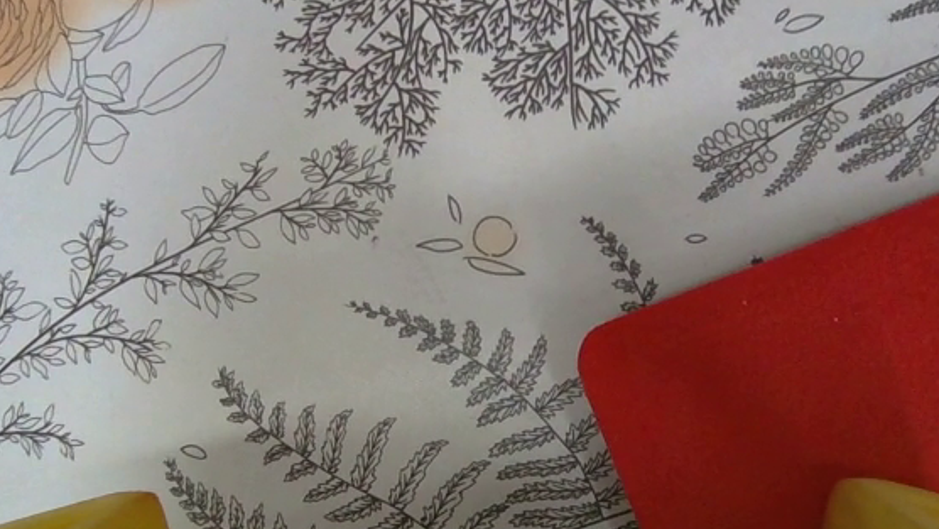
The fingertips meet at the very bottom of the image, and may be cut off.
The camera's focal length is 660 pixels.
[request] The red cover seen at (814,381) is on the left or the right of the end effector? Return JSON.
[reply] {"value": "right"}
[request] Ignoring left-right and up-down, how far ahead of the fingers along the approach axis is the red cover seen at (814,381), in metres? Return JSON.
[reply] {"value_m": 0.013}
